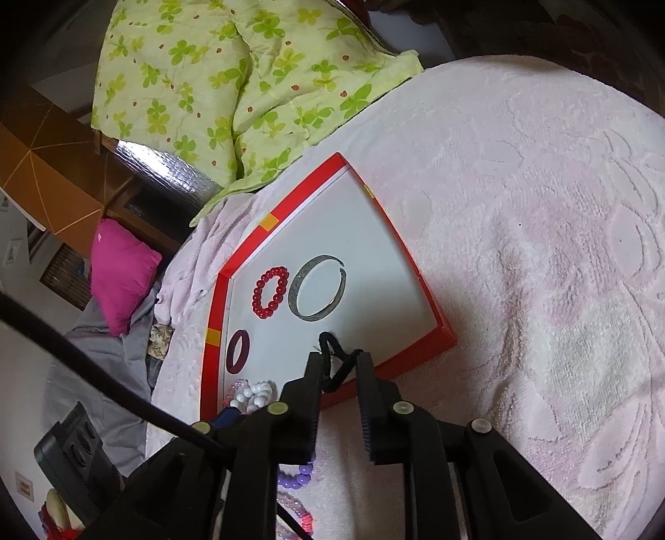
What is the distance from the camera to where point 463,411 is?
0.112 m

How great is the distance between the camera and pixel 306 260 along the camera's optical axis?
0.263m

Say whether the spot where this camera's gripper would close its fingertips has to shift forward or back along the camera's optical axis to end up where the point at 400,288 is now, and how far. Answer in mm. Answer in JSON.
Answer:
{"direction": "forward", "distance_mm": 44}

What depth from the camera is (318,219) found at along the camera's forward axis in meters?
0.288

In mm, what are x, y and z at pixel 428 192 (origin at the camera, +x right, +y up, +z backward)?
(81, 88, -203)

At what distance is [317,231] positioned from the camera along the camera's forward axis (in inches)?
10.93

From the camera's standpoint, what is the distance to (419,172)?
0.223 m

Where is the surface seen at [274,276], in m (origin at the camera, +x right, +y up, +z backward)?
(-0.074, 0.020, -0.295)

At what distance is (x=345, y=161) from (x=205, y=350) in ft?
0.979

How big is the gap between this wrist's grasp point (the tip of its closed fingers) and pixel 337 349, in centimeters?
5.1

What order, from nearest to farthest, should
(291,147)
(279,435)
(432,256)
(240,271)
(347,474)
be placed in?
(279,435), (347,474), (432,256), (240,271), (291,147)

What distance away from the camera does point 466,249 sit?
15.8cm

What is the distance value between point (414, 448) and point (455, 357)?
85 millimetres

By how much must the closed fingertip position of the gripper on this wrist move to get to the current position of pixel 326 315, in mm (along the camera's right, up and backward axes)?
(-9, 18, -79)

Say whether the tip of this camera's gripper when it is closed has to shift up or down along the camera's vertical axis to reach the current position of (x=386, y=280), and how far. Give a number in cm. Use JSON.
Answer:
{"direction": "up", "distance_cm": 4.6}

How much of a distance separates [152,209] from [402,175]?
1061mm

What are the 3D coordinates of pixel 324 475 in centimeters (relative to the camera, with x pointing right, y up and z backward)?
(-0.9, -12.6, -14.3)

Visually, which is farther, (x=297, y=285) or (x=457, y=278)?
(x=297, y=285)

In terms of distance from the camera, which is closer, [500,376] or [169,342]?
[500,376]

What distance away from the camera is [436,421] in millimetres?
69

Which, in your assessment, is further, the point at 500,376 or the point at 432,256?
the point at 432,256

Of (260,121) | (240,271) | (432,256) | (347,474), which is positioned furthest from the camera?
(260,121)

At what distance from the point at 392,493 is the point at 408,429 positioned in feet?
0.279

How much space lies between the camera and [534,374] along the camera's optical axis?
92mm

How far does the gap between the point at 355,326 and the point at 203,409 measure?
206 millimetres

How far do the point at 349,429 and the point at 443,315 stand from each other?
3.76 inches

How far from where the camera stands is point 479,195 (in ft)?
0.551
